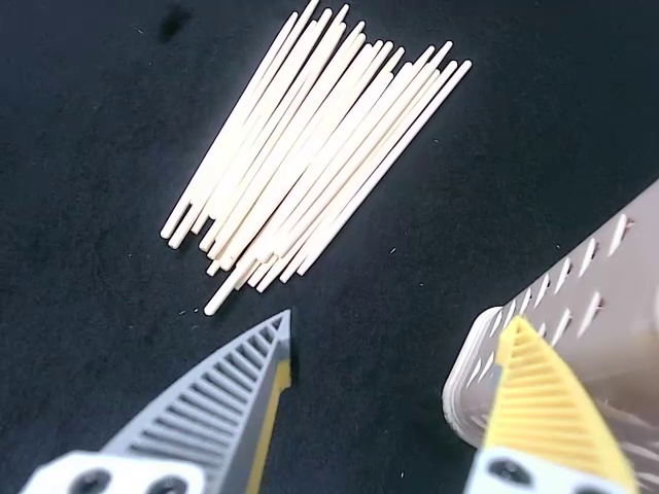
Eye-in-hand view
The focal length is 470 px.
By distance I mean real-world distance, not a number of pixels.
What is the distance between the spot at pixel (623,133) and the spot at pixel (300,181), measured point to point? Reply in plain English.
Approximately 0.206m.
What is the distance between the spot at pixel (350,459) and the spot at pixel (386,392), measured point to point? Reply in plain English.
Approximately 0.037m.
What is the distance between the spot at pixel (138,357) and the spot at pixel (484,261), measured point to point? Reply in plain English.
Approximately 0.199m.
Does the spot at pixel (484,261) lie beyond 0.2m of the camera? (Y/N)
Y
